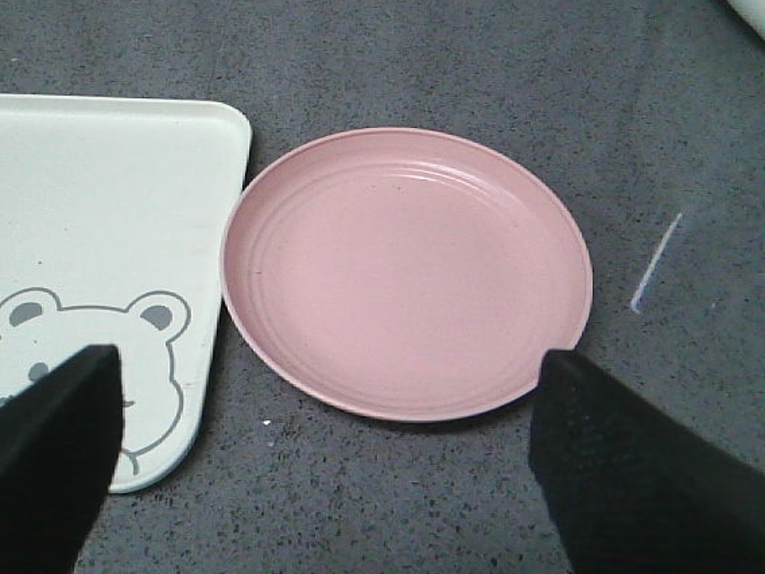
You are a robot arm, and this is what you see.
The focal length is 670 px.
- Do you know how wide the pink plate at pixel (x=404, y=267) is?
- Side to side, the width of the pink plate at pixel (x=404, y=267) is about 19.3 centimetres.
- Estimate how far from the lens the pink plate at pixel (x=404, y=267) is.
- Seen from the camera, the pink plate at pixel (x=404, y=267) lies at a depth of 38.3 centimetres.
